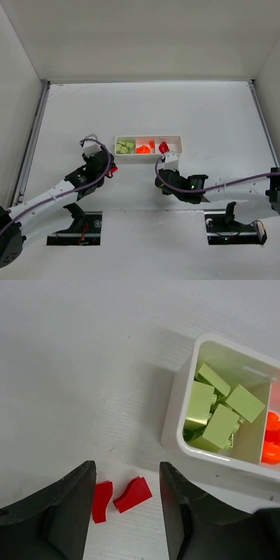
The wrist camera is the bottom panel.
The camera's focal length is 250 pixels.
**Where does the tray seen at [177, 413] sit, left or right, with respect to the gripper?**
From what I can see, right.

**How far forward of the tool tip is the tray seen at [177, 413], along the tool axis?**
Close to 5.5 centimeters.

